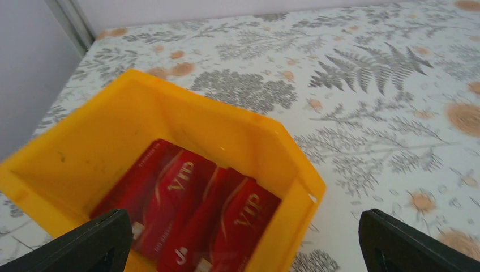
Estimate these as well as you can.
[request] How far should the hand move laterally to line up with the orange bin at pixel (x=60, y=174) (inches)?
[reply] 5.1 inches to the left
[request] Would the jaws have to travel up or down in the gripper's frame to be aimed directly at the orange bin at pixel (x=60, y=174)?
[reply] down
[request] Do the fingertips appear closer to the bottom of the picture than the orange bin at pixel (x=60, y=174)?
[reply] yes
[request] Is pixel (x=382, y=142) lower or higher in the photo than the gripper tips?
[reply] higher
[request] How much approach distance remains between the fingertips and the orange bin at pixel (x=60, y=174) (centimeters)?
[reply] 6.9 centimeters
